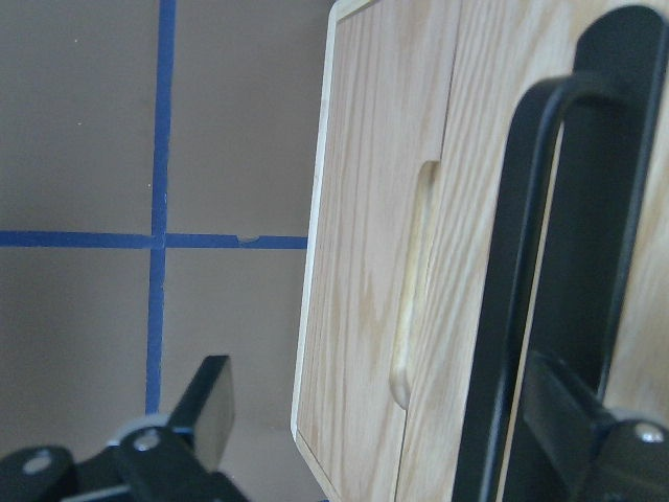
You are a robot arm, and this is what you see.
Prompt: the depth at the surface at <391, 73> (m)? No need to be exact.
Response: About 0.27 meters.

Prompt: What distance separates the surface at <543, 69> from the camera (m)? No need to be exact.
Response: About 0.17 meters.

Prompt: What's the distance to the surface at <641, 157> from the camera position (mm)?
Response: Looks like 133 millimeters.

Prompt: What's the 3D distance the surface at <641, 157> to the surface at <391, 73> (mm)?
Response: Around 162 millimeters, point to point.

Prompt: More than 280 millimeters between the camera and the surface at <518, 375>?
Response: No.

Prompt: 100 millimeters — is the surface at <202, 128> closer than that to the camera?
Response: No.

